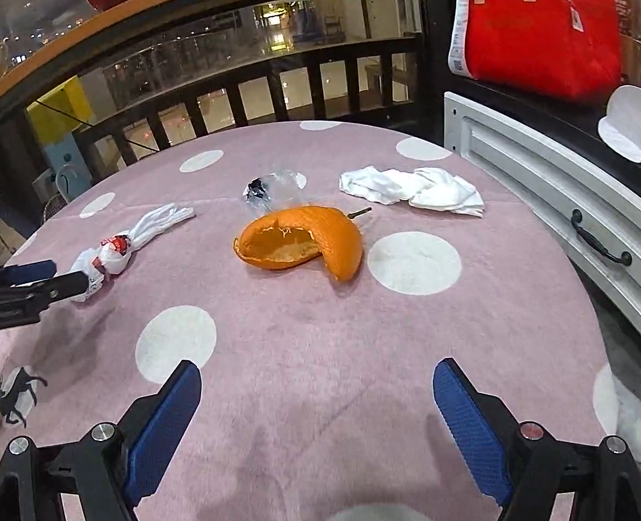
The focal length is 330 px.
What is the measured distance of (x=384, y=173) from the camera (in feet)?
1.00

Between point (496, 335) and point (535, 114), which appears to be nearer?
point (496, 335)

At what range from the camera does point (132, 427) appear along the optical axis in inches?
2.75

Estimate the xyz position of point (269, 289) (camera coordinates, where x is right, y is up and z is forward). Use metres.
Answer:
(-0.038, -0.021, 0.244)

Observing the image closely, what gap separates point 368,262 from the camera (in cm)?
24.8

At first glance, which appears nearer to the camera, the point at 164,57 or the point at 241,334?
the point at 241,334

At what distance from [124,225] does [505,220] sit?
425 mm

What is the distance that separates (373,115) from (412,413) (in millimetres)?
1207

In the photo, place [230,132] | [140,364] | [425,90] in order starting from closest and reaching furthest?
[140,364], [230,132], [425,90]

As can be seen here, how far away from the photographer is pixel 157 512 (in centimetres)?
12.8

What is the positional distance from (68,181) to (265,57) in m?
0.73

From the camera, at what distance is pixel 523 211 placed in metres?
0.26

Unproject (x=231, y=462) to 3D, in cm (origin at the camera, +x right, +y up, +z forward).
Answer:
(-4.8, -10.8, 15.1)

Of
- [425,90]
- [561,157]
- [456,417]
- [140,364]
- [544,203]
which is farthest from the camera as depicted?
[425,90]

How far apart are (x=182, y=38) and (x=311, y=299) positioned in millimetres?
1088

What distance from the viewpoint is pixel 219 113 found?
1029 mm

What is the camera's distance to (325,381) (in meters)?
0.18

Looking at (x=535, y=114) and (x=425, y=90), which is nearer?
(x=535, y=114)

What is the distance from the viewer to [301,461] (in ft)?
0.48

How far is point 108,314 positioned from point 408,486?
0.27 metres

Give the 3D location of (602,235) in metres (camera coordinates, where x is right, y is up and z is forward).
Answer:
(0.363, 0.039, 0.314)

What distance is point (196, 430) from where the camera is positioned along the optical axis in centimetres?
16.7

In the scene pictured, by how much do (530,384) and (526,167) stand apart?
39.5cm
